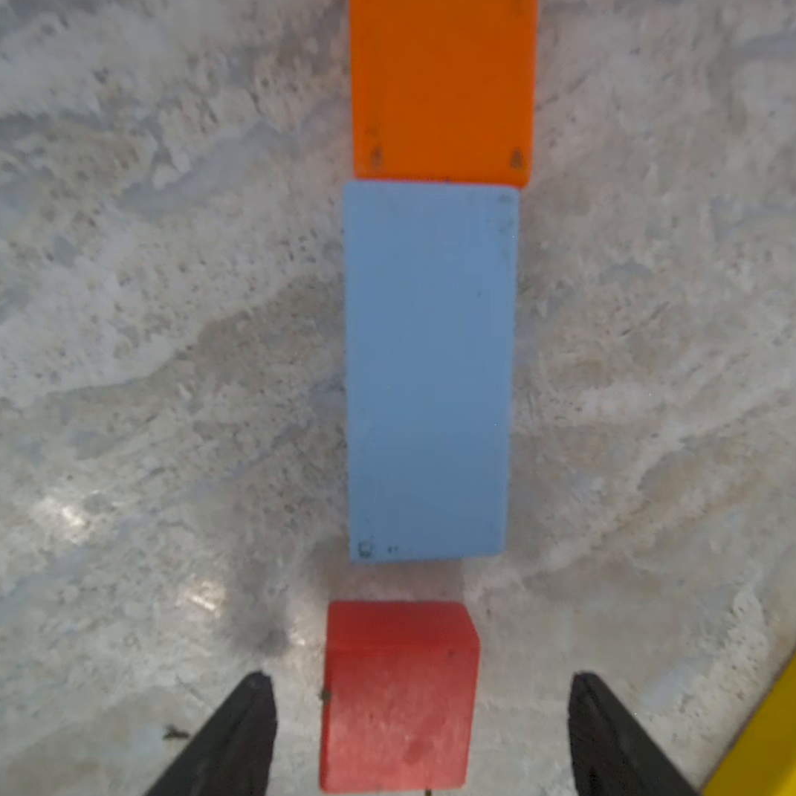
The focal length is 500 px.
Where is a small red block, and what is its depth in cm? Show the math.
Location: (399, 727)
Edges: (327, 695), (474, 702)
Apparent size = √((474 − 327)² + (702 − 695)²) = 147 px
Real size ≈ 2.9 cm
Depth = focal length × real size / apparent size = 500 × 2.9 / 147 = 9.9 cm
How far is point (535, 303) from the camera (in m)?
0.100
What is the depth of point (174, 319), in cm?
9.1
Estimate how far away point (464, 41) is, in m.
0.075
